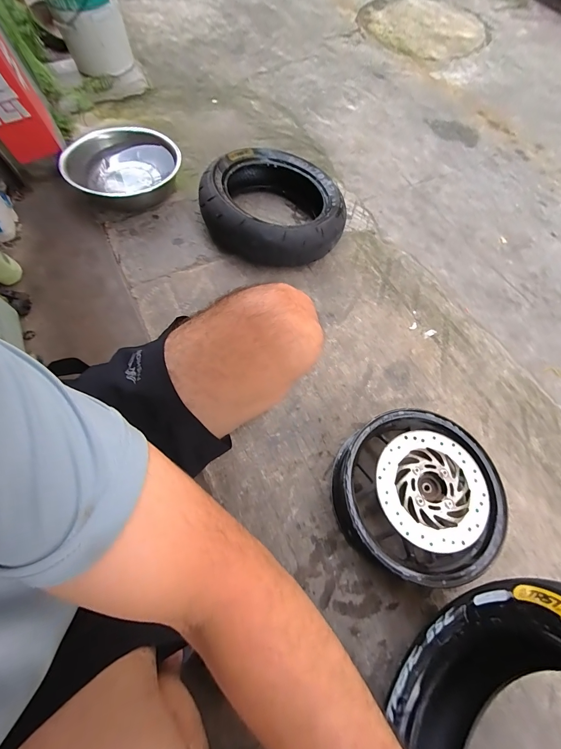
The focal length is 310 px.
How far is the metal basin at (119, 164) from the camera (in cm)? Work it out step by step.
Endpoints: (57, 164), (181, 164)
Physical size ≈ 38.9 cm
Size in pixels = 181 - 57 = 124 px
Depth = focal length · physical size / size in pixels = 310 · 38.9 / 124 = 97.2 cm
